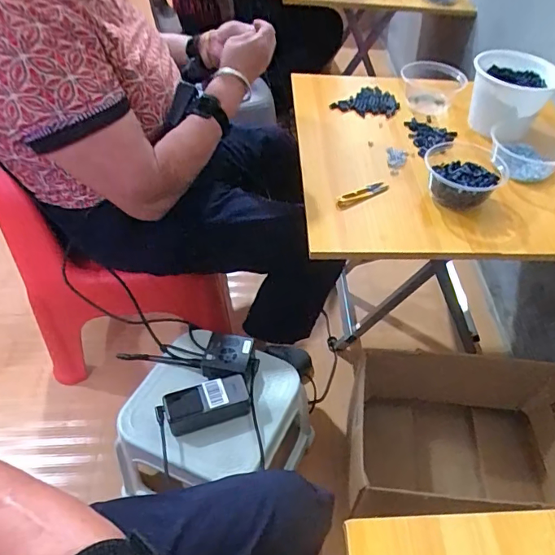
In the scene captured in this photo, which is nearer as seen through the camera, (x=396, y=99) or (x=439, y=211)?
(x=439, y=211)

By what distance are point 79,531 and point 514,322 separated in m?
1.228

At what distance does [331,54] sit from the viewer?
6.358 feet

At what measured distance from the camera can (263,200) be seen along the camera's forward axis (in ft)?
3.029

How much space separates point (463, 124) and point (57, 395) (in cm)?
111.7

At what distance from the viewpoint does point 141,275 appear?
38.65 inches

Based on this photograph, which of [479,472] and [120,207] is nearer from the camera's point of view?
[120,207]

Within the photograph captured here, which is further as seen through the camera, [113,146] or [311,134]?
[311,134]

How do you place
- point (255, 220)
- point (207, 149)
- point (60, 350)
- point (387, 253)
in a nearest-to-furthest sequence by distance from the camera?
point (387, 253), point (207, 149), point (255, 220), point (60, 350)

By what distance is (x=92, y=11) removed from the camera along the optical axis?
805 millimetres

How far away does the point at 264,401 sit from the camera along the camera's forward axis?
0.804 meters

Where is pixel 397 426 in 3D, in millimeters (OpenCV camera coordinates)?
(276, 341, 1031)

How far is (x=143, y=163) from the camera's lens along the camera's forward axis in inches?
29.65

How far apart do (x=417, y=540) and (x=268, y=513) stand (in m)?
0.146

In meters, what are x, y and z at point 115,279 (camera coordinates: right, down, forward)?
(-0.324, 0.009, 0.987)

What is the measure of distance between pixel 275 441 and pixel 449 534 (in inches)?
15.93

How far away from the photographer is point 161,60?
3.095ft

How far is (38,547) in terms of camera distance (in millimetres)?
248

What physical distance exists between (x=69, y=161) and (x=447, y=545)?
730 millimetres

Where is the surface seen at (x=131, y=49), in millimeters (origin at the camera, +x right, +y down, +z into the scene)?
(-228, -358, 817)

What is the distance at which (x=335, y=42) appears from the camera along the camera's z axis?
1.852 meters

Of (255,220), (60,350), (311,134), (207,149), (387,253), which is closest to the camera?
(387,253)

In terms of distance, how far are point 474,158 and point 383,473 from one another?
0.697 m
